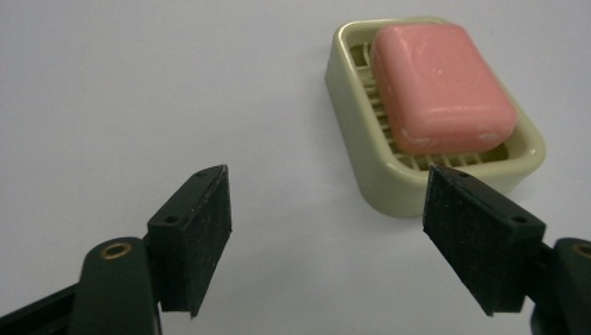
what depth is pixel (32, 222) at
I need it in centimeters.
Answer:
I'd estimate 14.7 centimeters.
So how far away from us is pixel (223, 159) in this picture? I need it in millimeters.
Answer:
Close to 170 millimeters.
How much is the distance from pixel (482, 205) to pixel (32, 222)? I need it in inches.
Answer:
roughly 7.5 inches
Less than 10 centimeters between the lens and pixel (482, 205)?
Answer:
yes
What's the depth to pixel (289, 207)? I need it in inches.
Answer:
I'd say 6.1 inches.
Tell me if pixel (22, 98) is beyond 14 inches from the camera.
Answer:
no
